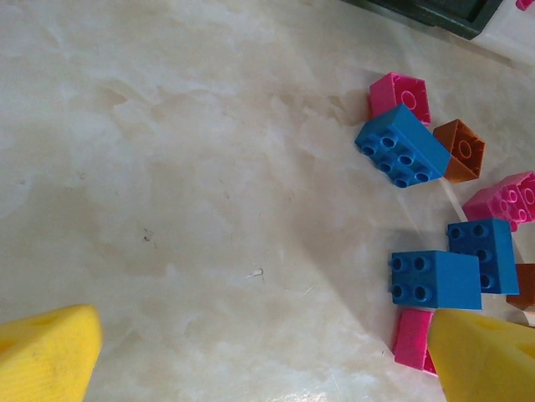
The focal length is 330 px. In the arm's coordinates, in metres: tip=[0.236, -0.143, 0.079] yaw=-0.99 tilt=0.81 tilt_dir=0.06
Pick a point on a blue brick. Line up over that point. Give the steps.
Blue brick: pixel (437, 280)
Where the gripper would land: (197, 307)
Offset right in the image ≈ 0.123 m
Offset up in the image ≈ 0.013 m
Image right, in the arm's axes = (cos(yaw), sin(yaw)) = (cos(-0.99), sin(-0.99)) = (0.549, -0.836)
Image up, in the arm's axes = (-sin(yaw), cos(yaw)) = (0.836, 0.549)
Move = offset right × image right + offset up × image up = 0.123 × (0.549, -0.836) + 0.013 × (0.836, 0.549) = (0.078, -0.096) m
New position = tip + move = (0.236, -0.143) + (0.078, -0.096) = (0.314, -0.239) m
Distance to move = √(0.078² + (-0.096)²) = 0.124 m
Lined up before moving (within 0.02 m)? 0.124 ≥ 0.02, so no
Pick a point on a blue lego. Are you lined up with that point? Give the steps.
Blue lego: pixel (396, 141)
Where the gripper would land: (197, 307)
Offset right in the image ≈ 0.105 m
Offset up in the image ≈ 0.091 m
Image right, in the arm's axes = (cos(yaw), sin(yaw)) = (cos(-0.99), sin(-0.99)) = (0.549, -0.836)
Image up, in the arm's axes = (-sin(yaw), cos(yaw)) = (0.836, 0.549)
Move = offset right × image right + offset up × image up = 0.105 × (0.549, -0.836) + 0.091 × (0.836, 0.549) = (0.134, -0.038) m
New position = tip + move = (0.236, -0.143) + (0.134, -0.038) = (0.370, -0.181) m
Distance to move = √(0.134² + (-0.038)²) = 0.139 m
Lined up (within 0.02 m)? 0.139 ≥ 0.02, so no
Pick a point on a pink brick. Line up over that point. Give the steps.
Pink brick: pixel (510, 200)
Where the gripper would land: (197, 307)
Offset right in the image ≈ 0.221 m
Offset up in the image ≈ 0.069 m
Image right, in the arm's axes = (cos(yaw), sin(yaw)) = (cos(-0.99), sin(-0.99)) = (0.549, -0.836)
Image up, in the arm's axes = (-sin(yaw), cos(yaw)) = (0.836, 0.549)
Move = offset right × image right + offset up × image up = 0.221 × (0.549, -0.836) + 0.069 × (0.836, 0.549) = (0.179, -0.147) m
New position = tip + move = (0.236, -0.143) + (0.179, -0.147) = (0.415, -0.290) m
Distance to move = √(0.179² + (-0.147)²) = 0.232 m
Lined up before moving (within 0.02 m)? 0.232 ≥ 0.02, so no
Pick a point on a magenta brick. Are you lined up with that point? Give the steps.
Magenta brick: pixel (394, 90)
Where the gripper would land: (197, 307)
Offset right in the image ≈ 0.118 m
Offset up in the image ≈ 0.133 m
Image right, in the arm's axes = (cos(yaw), sin(yaw)) = (cos(-0.99), sin(-0.99)) = (0.549, -0.836)
Image up, in the arm's axes = (-sin(yaw), cos(yaw)) = (0.836, 0.549)
Move = offset right × image right + offset up × image up = 0.118 × (0.549, -0.836) + 0.133 × (0.836, 0.549) = (0.176, -0.026) m
New position = tip + move = (0.236, -0.143) + (0.176, -0.026) = (0.412, -0.169) m
Distance to move = √(0.176² + (-0.026)²) = 0.178 m
Lined up (within 0.02 m)? 0.178 ≥ 0.02, so no
